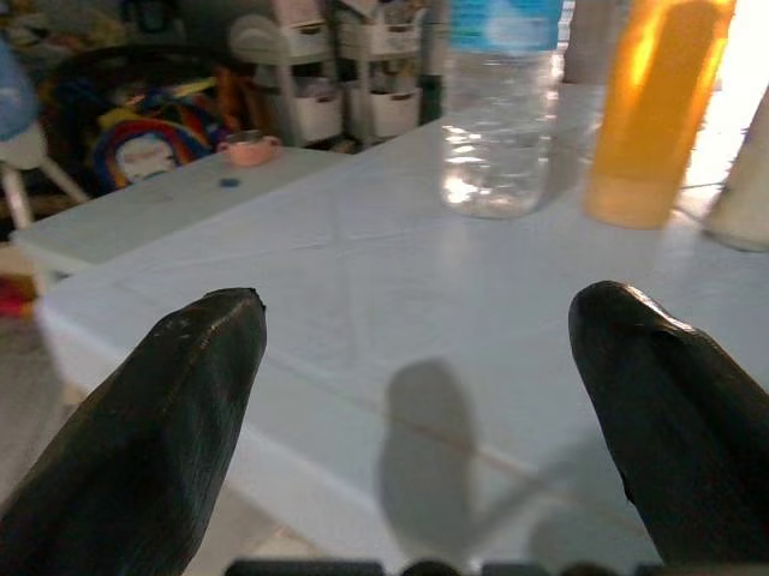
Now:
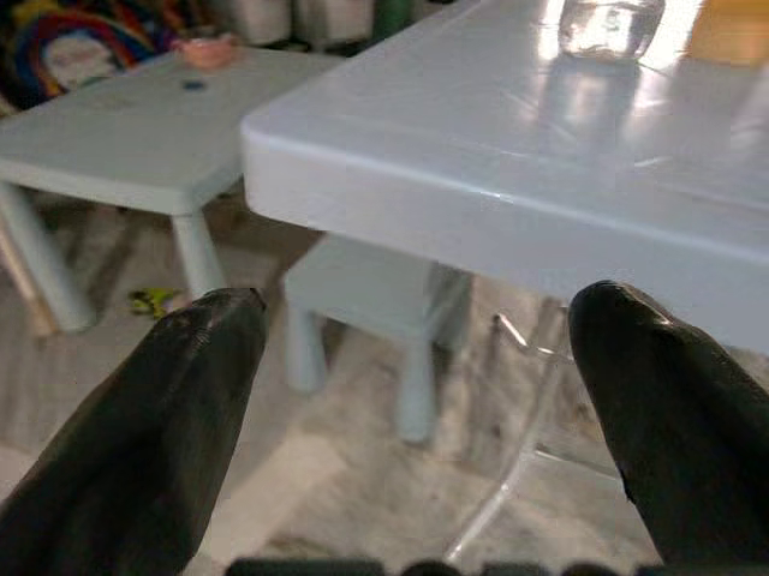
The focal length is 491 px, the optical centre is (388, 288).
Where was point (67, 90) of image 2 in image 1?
[131, 183]
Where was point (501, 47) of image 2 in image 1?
[399, 192]
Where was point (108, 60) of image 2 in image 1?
[169, 158]
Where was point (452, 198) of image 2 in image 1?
hidden
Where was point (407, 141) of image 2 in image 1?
hidden
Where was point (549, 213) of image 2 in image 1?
hidden
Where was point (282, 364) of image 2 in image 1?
hidden
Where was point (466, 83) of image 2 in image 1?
[314, 241]
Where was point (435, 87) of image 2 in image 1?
[278, 245]
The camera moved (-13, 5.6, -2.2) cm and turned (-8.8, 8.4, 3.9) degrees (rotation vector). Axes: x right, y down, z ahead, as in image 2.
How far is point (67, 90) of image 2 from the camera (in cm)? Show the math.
Match in image 1: (131, 183)
Lens distortion: small
Without the rotation = (131, 183) rotated by (8.8, -8.4, -3.9) degrees = (5, 109)
Shift in x = 5 - 67 = -62 px
Pixels from centre = 5 - 388 = -383 px
Depth = (focal length · move right - pixels from centre · move ahead) / shift = (491 · (-13) - (-383) · (-2.2)) / (-62) = (-6383 - 842.6) / (-62) = -7225.6 / (-62) = 116.5 cm
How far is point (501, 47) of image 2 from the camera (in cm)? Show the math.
Match in image 1: (399, 192)
Lens distortion: small
Without the rotation = (399, 192) rotated by (8.8, -8.4, -3.9) degrees = (316, 111)
Shift in x = 316 - 501 = -185 px
Pixels from centre = 316 - 388 = -72 px
Depth = (focal length · move right - pixels from centre · move ahead) / shift = (491 · (-13) - (-72) · (-2.2)) / (-185) = (-6383 - 158.4) / (-185) = -6541.4 / (-185) = 35.4 cm
